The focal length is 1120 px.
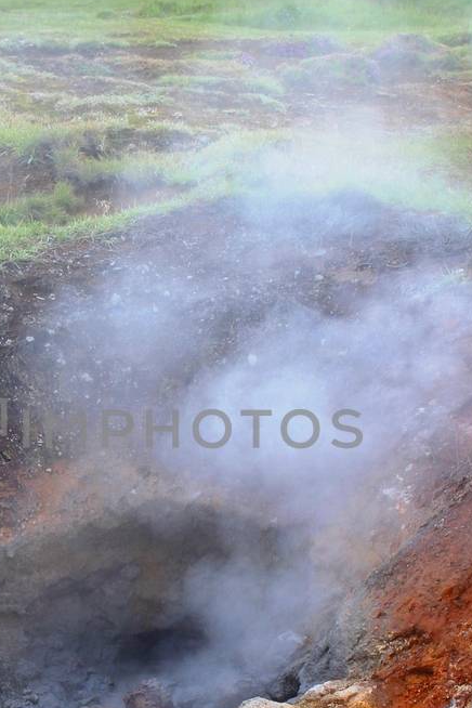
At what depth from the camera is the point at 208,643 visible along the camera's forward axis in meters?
6.01

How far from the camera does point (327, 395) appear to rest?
20.7ft

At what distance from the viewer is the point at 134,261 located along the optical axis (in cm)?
727

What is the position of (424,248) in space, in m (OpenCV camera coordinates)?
(1.17, -0.65, 7.22)

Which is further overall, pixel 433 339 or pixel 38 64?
pixel 38 64

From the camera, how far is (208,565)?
6.06 metres

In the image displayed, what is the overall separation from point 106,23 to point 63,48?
10.3ft

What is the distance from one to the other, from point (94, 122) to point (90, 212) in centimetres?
231

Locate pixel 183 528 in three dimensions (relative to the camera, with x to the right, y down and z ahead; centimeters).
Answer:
(-29, 95, 602)

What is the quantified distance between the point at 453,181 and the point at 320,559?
4431mm

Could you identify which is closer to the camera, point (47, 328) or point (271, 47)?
point (47, 328)

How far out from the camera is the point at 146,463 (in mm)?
6207

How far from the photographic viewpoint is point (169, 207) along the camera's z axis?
793 centimetres

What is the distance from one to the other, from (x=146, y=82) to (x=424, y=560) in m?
9.37

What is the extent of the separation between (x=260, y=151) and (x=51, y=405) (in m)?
3.77

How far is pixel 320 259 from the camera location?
720cm

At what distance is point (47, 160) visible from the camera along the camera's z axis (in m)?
9.68

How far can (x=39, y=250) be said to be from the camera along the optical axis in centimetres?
734

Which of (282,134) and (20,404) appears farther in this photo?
(282,134)

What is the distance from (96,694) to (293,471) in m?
1.58

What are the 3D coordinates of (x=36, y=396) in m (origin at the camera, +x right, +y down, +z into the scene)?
(-1.17, 0.25, 6.45)

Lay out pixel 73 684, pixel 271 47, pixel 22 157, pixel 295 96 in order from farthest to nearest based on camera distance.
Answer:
pixel 271 47 > pixel 295 96 > pixel 22 157 > pixel 73 684

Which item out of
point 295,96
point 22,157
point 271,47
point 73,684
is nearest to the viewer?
point 73,684
